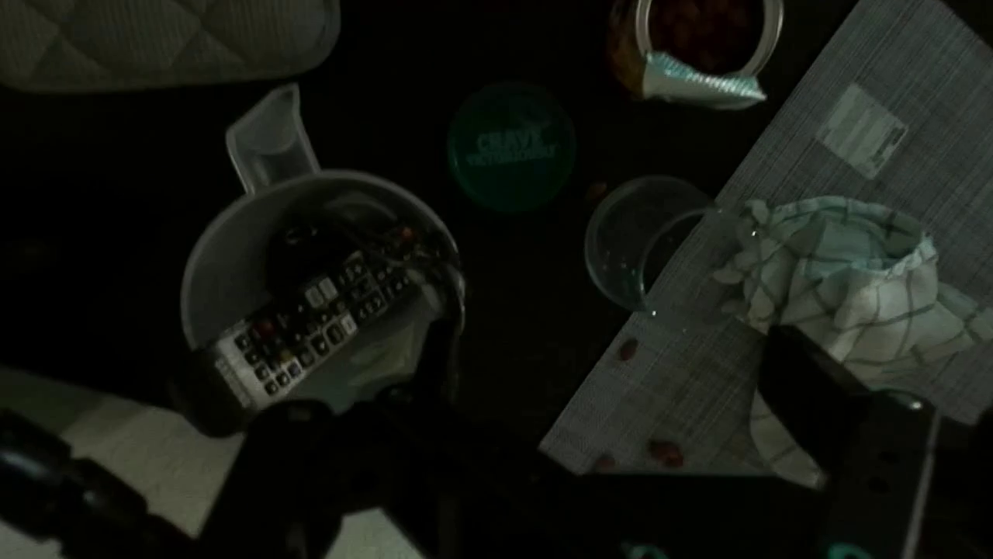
If you subtract the horizontal image position of the cup located at x=220, y=265 from that of the green lid located at x=511, y=148, measured from the left edge, is the result positive? Return JSON.
Answer: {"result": "yes"}
If this photo were mirrored horizontally, which would appear on the left, the green lid located at x=511, y=148 or the cup located at x=220, y=265? Return JSON.
Answer: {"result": "the green lid"}
